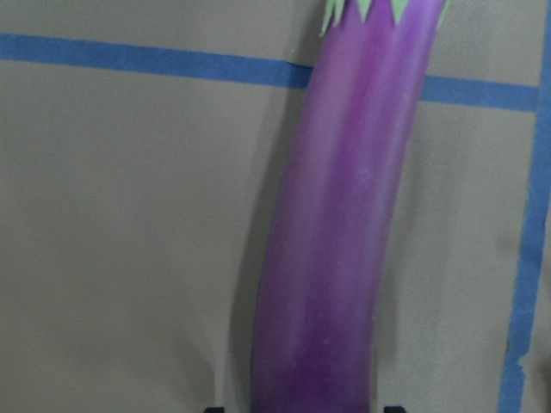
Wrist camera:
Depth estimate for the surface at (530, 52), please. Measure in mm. Looks like 153 millimetres.
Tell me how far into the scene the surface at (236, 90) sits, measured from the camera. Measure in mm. 154 millimetres, roughly.
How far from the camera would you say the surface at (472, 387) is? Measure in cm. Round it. Maybe 16 centimetres.
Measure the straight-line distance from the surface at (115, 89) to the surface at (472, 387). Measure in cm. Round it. The distance is about 19 centimetres.
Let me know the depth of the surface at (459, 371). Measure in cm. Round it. Maybe 16 centimetres.
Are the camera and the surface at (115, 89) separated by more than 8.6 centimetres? yes
